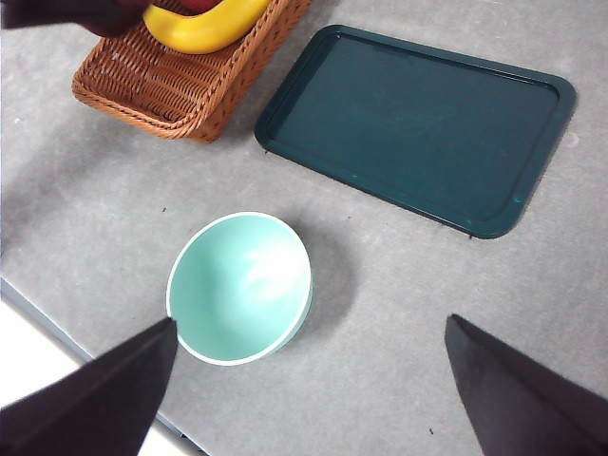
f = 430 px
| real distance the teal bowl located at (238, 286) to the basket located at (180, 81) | 0.266 m |
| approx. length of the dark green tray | 0.272 m |
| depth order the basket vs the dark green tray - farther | the basket |
